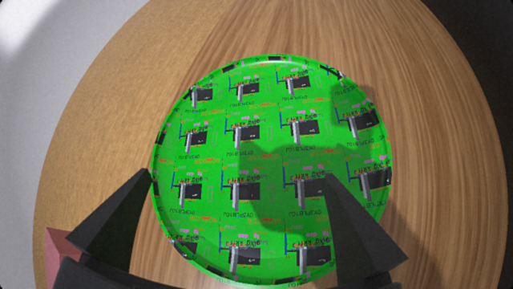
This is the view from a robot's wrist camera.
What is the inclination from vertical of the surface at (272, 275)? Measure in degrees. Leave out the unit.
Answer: 57
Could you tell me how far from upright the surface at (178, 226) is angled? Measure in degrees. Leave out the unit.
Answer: 62
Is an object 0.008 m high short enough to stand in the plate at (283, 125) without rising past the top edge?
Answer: yes
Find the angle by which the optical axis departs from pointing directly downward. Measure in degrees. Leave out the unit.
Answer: 26
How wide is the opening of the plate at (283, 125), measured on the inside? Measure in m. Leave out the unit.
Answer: 0.246
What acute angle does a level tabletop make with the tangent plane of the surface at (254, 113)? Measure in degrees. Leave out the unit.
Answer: 0
